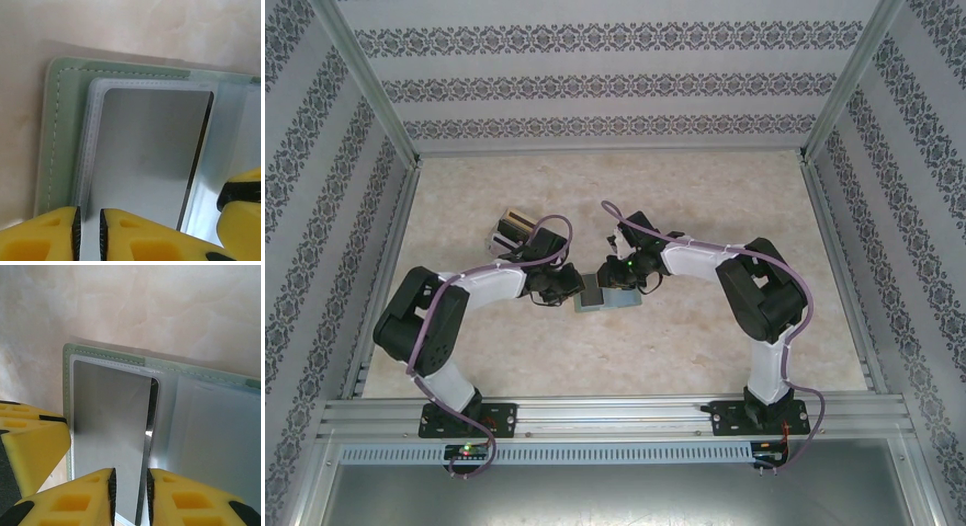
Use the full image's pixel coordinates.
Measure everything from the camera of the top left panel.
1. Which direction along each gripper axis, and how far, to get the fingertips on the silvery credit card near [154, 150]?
2.5 centimetres right, 0.9 centimetres up, 2.9 centimetres forward
